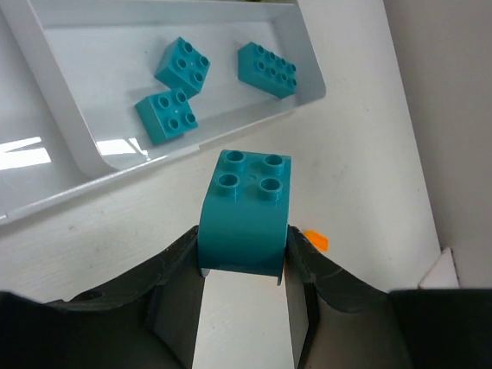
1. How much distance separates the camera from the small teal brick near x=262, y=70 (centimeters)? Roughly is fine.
31 cm.
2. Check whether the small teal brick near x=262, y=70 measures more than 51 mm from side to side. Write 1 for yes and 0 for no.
0
